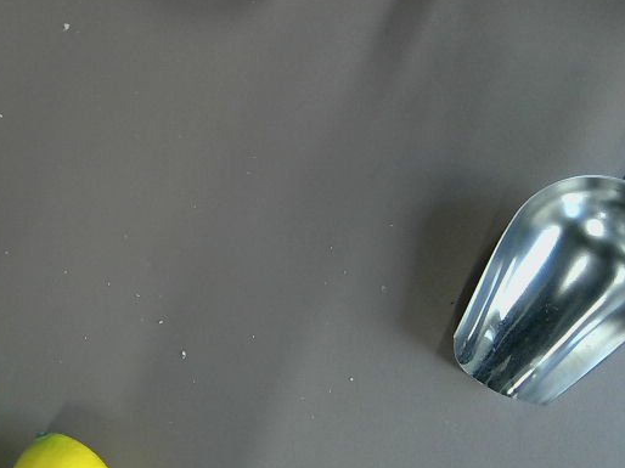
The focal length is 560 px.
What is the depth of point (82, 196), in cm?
40.3
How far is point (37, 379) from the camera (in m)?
0.390
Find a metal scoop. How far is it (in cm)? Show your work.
Location: (557, 302)
Opposite edges: (513, 398), (624, 177)
Size in the image = √((624 - 513)² + (398 - 177)²) = 247 px
Actual size ≈ 14.5 cm
Distance = focal length · actual size / size in the image = 560 · 14.5 / 247 = 32.9 cm
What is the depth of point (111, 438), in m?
0.381
